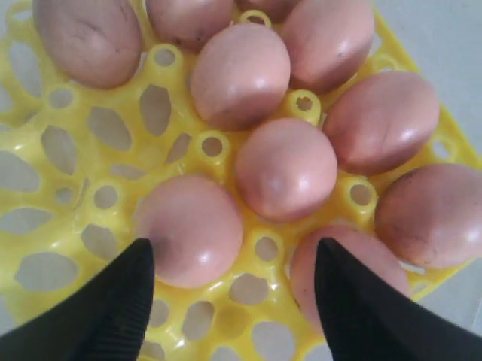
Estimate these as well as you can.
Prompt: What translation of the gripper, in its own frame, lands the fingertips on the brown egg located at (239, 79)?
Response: 0.1cm to the right; 5.2cm up; 4.9cm forward.

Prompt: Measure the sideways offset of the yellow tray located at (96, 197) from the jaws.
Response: 5.7cm to the left.

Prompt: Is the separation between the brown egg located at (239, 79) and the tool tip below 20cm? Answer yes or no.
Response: Yes.

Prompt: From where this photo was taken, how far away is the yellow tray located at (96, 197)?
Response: 14.9cm.

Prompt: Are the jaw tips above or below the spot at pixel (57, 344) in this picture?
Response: Above.

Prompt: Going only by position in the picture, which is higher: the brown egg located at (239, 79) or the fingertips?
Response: The brown egg located at (239, 79).

